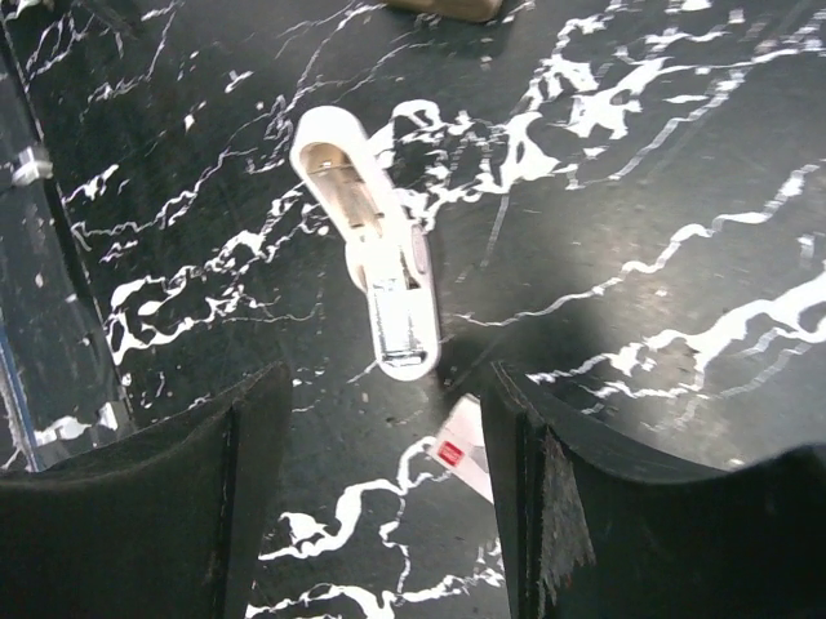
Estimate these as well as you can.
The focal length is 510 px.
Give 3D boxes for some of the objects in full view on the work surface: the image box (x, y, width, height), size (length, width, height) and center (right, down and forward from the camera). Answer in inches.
1. white plastic stapler: [290, 106, 150, 274]; [3.7, 1.2, 2.7]; [-0.6, -0.7, 7.6] in

